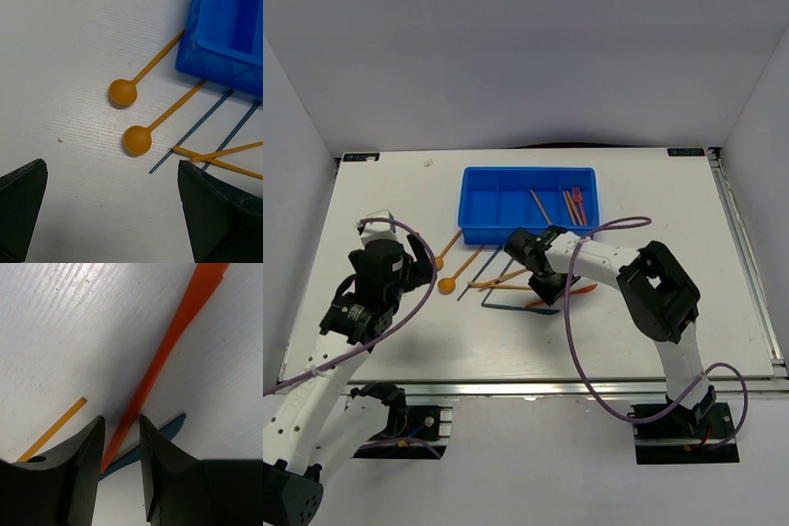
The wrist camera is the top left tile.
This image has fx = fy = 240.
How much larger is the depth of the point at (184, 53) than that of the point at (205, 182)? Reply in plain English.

It's 244 mm deeper.

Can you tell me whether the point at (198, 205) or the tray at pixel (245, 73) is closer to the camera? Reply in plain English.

The nearer one is the point at (198, 205).

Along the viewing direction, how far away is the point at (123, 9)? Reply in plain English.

Roughly 371 mm from the viewpoint.

